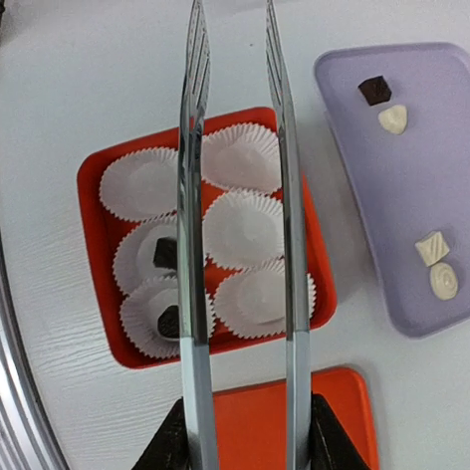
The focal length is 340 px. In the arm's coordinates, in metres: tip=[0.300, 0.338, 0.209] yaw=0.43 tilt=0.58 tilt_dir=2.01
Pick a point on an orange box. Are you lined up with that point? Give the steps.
Orange box: at (105, 229)
Going straight down, the gripper lands at: (249, 328)
Error right in the image ≈ -0.134 m
Error up in the image ≈ 0.088 m
Image right, in the arm's axes = (cos(yaw), sin(yaw)) = (cos(0.43), sin(0.43)) = (0.909, 0.417)
Image up, in the arm's axes = (-sin(yaw), cos(yaw)) = (-0.417, 0.909)
Move = error right * image right + error up * image up = -0.134 * (0.909, 0.417) + 0.088 * (-0.417, 0.909) = (-0.159, 0.024) m
Goal = tip + move = (0.300, 0.338) + (-0.159, 0.024) = (0.141, 0.362) m
Length of the move = sqrt((-0.159)^2 + 0.024^2) = 0.161 m
Lined up (within 0.02 m)? 0.161 >= 0.02, so no
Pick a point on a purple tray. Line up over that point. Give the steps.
Purple tray: at (446, 176)
Going straight down, the gripper lands at: (249, 328)
Error right in the image ≈ 0.210 m
Error up in the image ≈ 0.140 m
Image right, in the arm's axes = (cos(yaw), sin(yaw)) = (cos(0.43), sin(0.43)) = (0.909, 0.417)
Image up, in the arm's axes = (-sin(yaw), cos(yaw)) = (-0.417, 0.909)
Move = error right * image right + error up * image up = 0.210 * (0.909, 0.417) + 0.140 * (-0.417, 0.909) = (0.133, 0.215) m
Goal = tip + move = (0.300, 0.338) + (0.133, 0.215) = (0.433, 0.553) m
Length of the move = sqrt(0.133^2 + 0.215^2) = 0.253 m
Lined up before moving (within 0.02 m)? 0.253 >= 0.02, so no
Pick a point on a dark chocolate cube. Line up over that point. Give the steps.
Dark chocolate cube: at (374, 89)
Going straight down, the gripper lands at: (249, 328)
Error right in the image ≈ 0.132 m
Error up in the image ≈ 0.228 m
Image right, in the arm's axes = (cos(yaw), sin(yaw)) = (cos(0.43), sin(0.43)) = (0.909, 0.417)
Image up, in the arm's axes = (-sin(yaw), cos(yaw)) = (-0.417, 0.909)
Move = error right * image right + error up * image up = 0.132 * (0.909, 0.417) + 0.228 * (-0.417, 0.909) = (0.025, 0.262) m
Goal = tip + move = (0.300, 0.338) + (0.025, 0.262) = (0.325, 0.600) m
Length of the move = sqrt(0.025^2 + 0.262^2) = 0.263 m
Lined up before moving (within 0.02 m)? 0.263 >= 0.02, so no
